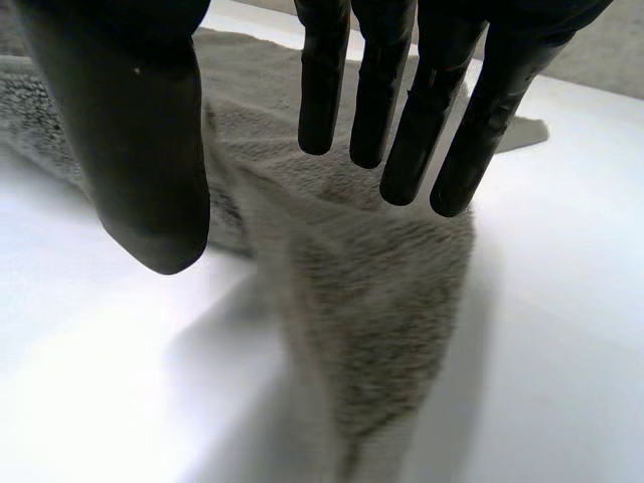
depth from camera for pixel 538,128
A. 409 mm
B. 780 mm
A.
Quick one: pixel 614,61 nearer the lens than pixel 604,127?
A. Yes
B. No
B.
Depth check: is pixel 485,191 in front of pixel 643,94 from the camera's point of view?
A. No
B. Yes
B.
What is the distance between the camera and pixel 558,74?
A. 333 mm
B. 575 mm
B.
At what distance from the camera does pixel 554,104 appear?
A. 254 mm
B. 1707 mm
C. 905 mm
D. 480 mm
D.
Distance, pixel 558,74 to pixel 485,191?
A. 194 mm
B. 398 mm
B.
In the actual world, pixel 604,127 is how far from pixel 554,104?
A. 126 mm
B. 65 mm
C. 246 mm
B.
